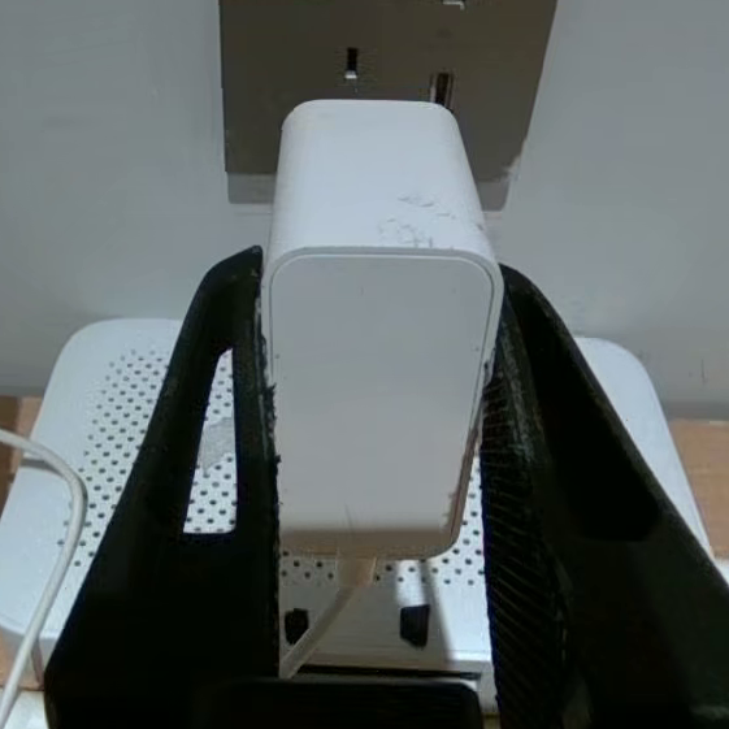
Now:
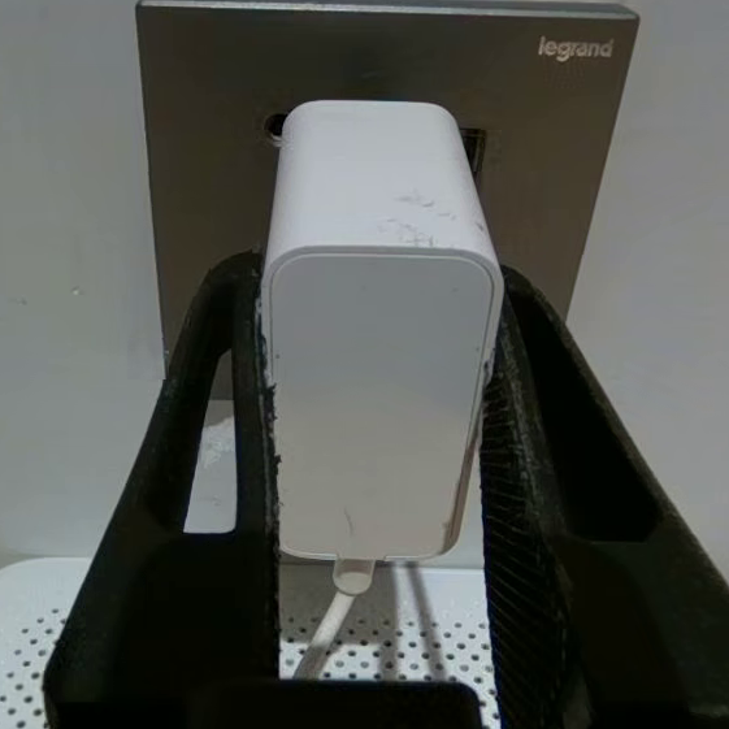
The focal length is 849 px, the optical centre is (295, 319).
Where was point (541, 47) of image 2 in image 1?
out of view
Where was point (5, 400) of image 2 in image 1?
[98, 182]
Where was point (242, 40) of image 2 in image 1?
out of view
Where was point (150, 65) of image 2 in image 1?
out of view
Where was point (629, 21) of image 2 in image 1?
out of view
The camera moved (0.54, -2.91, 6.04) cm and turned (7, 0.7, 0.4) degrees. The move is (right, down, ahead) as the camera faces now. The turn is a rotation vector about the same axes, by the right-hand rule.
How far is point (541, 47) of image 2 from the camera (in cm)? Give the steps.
Match in image 1: out of view, so can't triangulate
Estimated depth: about 14.3 cm
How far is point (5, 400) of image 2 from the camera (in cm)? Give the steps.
Match in image 1: (98, 182)
Lens distortion: small
With the camera's turn undone = (98, 182) rotated by (-7, -0.7, -0.4) degrees = (89, 288)
Parallax in y = 288 - 400 = -112 px
Pixels from centre = 288 - 319 = -31 px
Depth = (focal length * move down - pixels from centre * move ahead) / parallax = (849 * (-2.91) - (-31) * 6.04) / (-112) = (-2470.59 - (-187.24)) / (-112) = -2283.35 / (-112) = 20.4 cm
